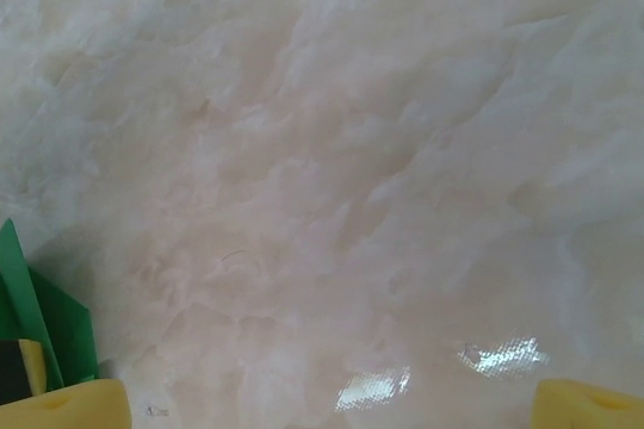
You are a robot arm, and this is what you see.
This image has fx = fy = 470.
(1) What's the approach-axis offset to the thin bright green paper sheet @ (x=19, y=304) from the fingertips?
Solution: 0.150 m
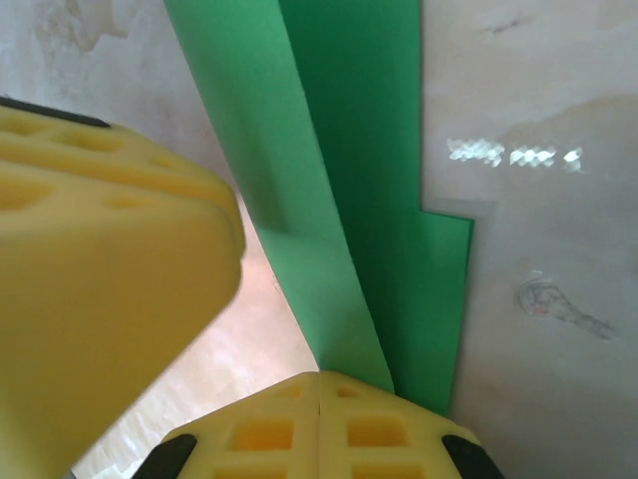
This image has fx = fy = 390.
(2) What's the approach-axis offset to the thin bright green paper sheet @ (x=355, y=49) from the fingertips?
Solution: 0.009 m
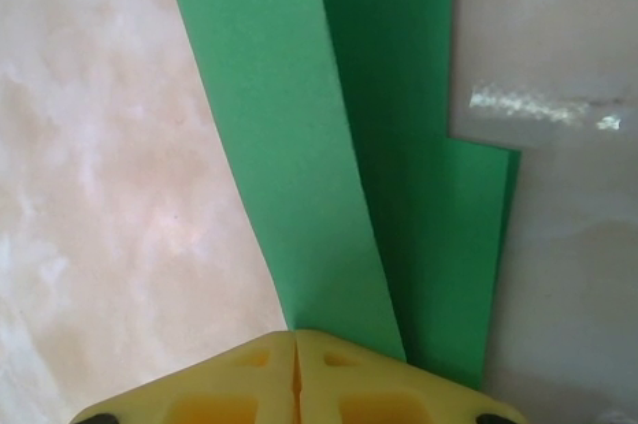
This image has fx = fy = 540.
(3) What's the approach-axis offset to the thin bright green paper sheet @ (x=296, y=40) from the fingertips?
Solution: 0.014 m
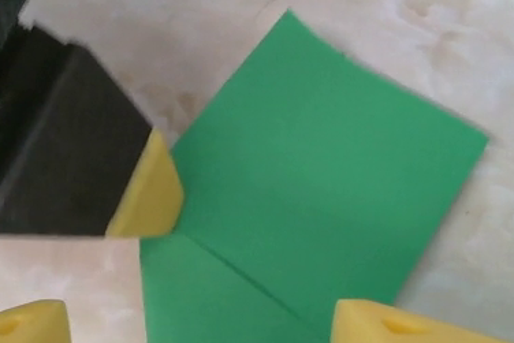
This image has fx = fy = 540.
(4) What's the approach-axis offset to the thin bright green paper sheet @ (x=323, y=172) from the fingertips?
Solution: 0.113 m
